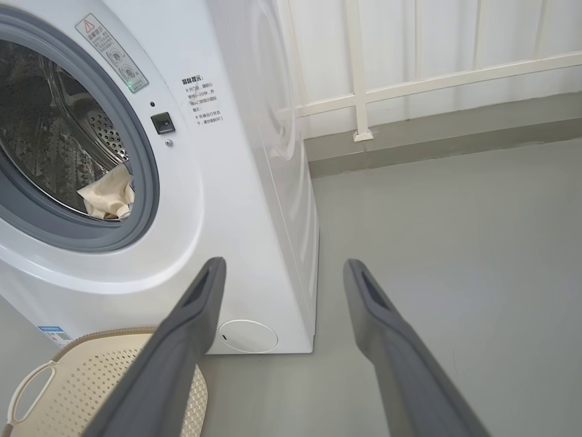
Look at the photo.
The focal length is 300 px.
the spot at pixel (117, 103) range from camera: 30.3 cm
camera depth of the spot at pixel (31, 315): 54.0 cm
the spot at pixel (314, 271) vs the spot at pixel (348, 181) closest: the spot at pixel (314, 271)
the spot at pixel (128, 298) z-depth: 47.2 cm
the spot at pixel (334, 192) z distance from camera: 100.2 cm
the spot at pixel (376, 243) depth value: 74.5 cm
